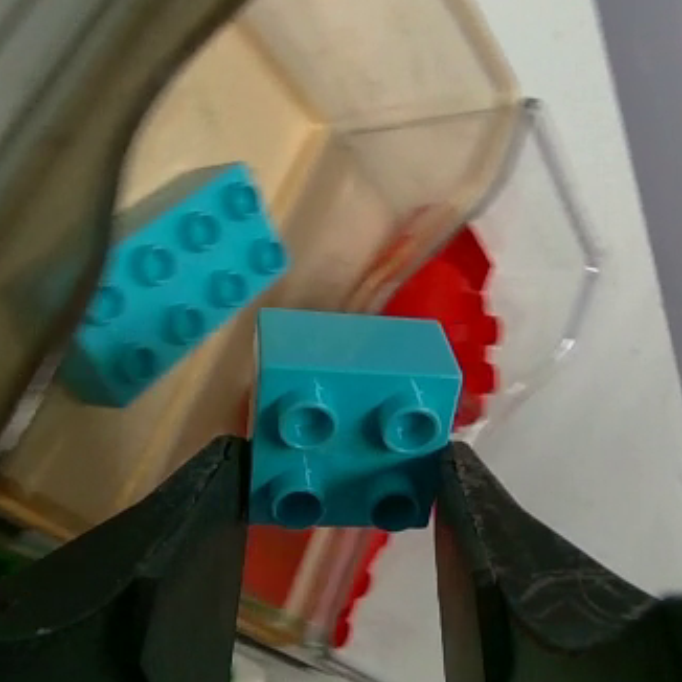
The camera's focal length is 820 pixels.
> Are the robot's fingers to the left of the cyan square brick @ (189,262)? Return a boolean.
False
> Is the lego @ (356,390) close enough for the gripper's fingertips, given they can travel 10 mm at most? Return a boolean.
False
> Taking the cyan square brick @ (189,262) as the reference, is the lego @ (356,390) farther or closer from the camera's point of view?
closer
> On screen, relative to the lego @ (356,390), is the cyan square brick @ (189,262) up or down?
up
